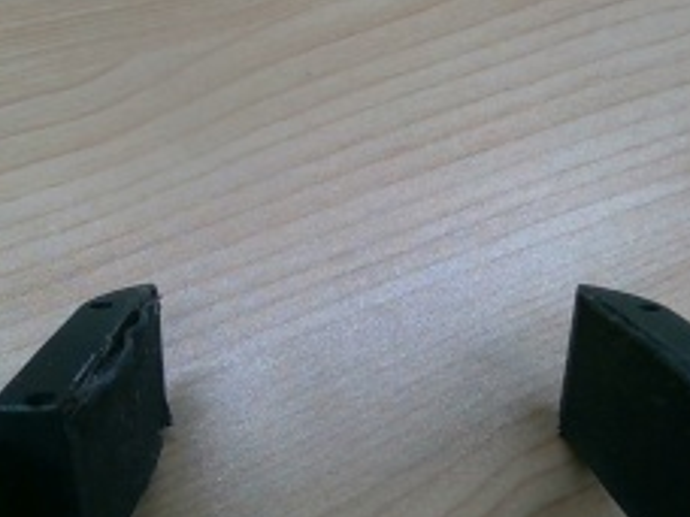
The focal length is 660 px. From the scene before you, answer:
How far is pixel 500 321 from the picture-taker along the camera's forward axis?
0.117 metres

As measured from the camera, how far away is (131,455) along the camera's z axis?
7.7 centimetres

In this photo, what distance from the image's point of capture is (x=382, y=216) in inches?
5.05

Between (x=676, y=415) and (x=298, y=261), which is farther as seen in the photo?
(x=298, y=261)

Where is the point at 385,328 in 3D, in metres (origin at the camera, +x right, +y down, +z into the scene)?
(0.007, 0.012, 0.115)

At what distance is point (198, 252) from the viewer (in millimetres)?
121

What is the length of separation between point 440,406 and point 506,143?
2.39 inches

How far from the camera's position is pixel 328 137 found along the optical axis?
138 millimetres

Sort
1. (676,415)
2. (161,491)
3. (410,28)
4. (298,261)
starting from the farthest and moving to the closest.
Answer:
(410,28), (298,261), (161,491), (676,415)

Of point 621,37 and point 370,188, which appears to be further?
point 621,37

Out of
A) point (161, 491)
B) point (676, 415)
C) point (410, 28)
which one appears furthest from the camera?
point (410, 28)

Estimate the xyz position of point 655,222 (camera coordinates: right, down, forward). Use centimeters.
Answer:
(5.9, -0.7, 13.1)

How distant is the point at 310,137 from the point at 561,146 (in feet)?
0.171

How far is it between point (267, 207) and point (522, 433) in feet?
0.203

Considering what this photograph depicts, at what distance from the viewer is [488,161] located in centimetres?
13.7

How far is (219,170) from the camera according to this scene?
0.434 feet

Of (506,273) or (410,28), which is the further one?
(410,28)

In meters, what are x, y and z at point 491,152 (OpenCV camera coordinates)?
(0.030, -0.022, 0.139)

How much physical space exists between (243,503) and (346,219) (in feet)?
0.184

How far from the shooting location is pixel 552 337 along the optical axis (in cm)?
11.6

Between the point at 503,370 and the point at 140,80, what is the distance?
99mm

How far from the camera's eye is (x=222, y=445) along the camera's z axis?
10.2 centimetres
